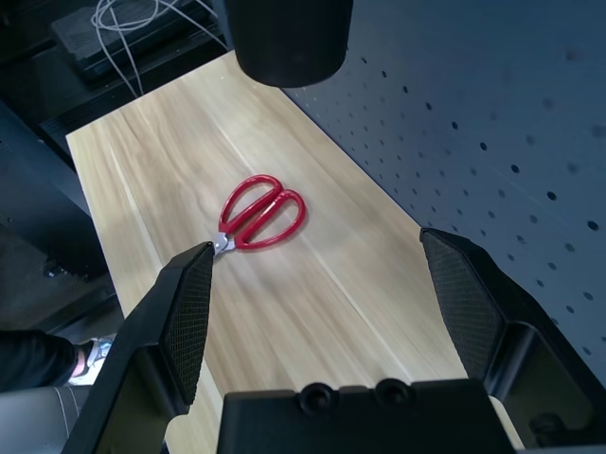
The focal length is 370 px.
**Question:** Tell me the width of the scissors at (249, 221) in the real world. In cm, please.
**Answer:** 9.3 centimeters

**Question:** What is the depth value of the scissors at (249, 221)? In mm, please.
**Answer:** 402 millimeters

